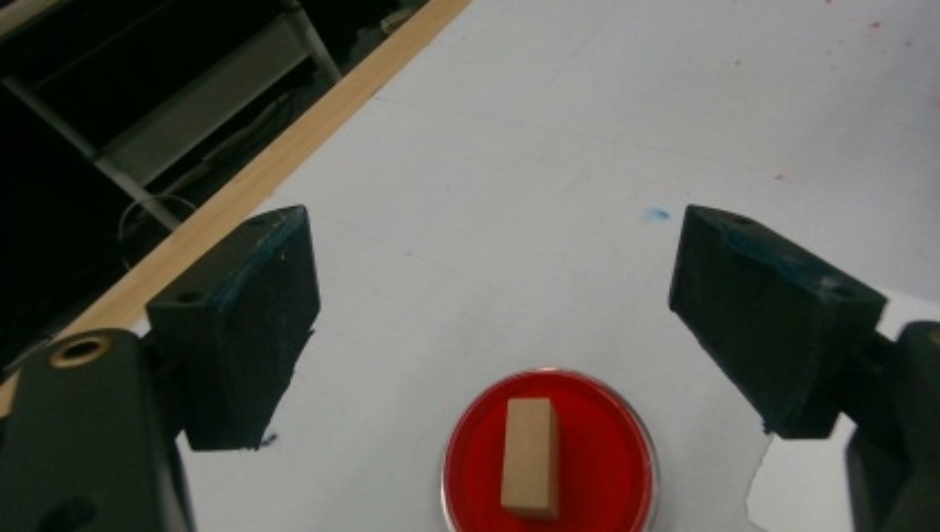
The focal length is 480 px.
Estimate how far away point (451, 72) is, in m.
0.39
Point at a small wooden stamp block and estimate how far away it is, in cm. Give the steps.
Pixel: (528, 457)
Opposite edges: (504, 457), (557, 457)
Apparent size = 557 − 504 = 53 px
True size ≈ 1.8 cm
Depth = focal length × true size / apparent size = 480 × 1.8 / 53 = 16.3 cm
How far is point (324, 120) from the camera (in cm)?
43.8
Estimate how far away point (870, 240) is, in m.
0.20
